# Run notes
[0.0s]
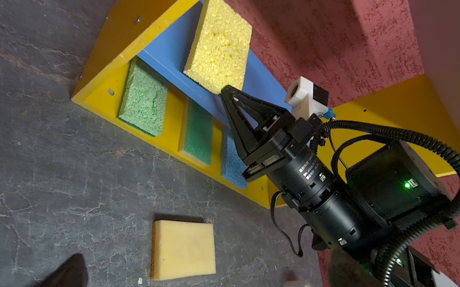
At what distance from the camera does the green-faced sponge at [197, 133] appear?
The camera sees the green-faced sponge at [197, 133] at a depth of 46.7 centimetres.

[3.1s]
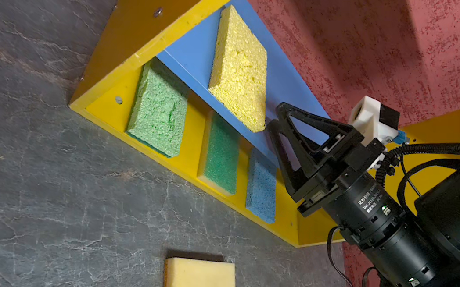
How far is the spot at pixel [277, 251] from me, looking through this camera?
From the lens, the spot at pixel [277, 251] is about 57.0 centimetres away.

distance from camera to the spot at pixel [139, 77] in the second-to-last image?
Measured from the camera, the spot at pixel [139, 77] in the second-to-last image is 38.5 centimetres away.

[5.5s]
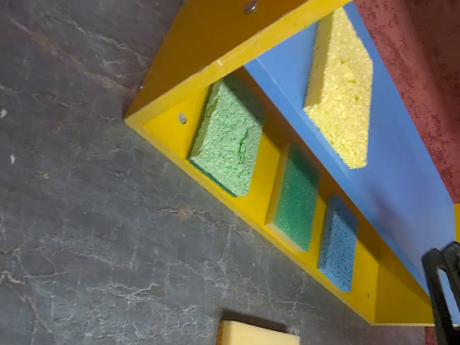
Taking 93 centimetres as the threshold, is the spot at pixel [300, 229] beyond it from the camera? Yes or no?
No

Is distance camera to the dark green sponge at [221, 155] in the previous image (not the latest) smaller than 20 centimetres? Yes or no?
No

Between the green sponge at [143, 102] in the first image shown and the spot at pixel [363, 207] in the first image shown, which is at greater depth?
Between the spot at pixel [363, 207] in the first image shown and the green sponge at [143, 102] in the first image shown, the one that lies farther from the camera is the green sponge at [143, 102] in the first image shown.

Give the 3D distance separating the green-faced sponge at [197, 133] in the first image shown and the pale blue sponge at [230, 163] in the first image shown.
The vector from the green-faced sponge at [197, 133] in the first image shown to the pale blue sponge at [230, 163] in the first image shown has a length of 11.2 centimetres.

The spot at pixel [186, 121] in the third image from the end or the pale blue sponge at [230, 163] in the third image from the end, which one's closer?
Out of the pale blue sponge at [230, 163] in the third image from the end and the spot at pixel [186, 121] in the third image from the end, closest to the camera is the spot at pixel [186, 121] in the third image from the end.

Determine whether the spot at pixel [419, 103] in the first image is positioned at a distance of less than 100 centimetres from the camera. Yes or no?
Yes

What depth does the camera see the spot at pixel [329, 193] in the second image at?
The estimated depth of the spot at pixel [329, 193] in the second image from the camera is 26.8 centimetres.

